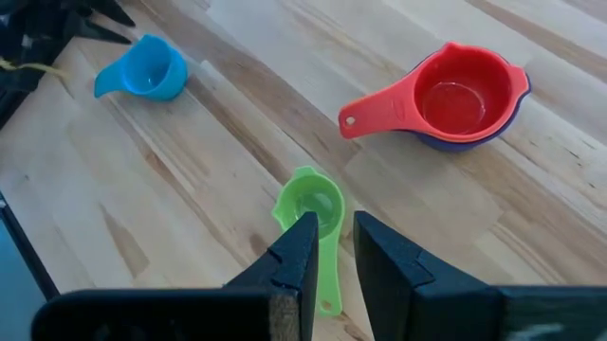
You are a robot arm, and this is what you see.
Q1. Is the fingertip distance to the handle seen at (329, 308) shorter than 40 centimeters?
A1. Yes.

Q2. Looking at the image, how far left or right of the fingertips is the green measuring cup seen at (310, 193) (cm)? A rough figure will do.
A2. 1 centimeter left, approximately.

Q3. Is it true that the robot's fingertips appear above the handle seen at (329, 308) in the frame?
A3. Yes.

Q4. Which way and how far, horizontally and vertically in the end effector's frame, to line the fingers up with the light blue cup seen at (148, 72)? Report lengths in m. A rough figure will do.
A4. Move 0.22 meters left and 0.04 meters up.

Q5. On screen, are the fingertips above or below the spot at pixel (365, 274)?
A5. The fingertips appear above the spot at pixel (365, 274) in the photo.

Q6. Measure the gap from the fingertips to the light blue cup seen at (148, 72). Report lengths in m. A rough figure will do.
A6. Looks like 0.38 meters.

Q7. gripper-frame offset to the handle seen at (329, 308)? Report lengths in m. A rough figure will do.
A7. Move the gripper 0.01 meters right, 0.17 meters down and 0.13 meters forward.

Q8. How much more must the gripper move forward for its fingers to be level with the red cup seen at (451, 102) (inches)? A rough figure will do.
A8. 8 inches.

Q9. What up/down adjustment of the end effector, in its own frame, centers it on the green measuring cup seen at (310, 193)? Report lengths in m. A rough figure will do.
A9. It's 0.08 meters down in the gripper's frame.

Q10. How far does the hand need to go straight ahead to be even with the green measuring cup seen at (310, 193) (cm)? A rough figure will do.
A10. Approximately 19 centimeters.

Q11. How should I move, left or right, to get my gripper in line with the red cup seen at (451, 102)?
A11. The answer is right.

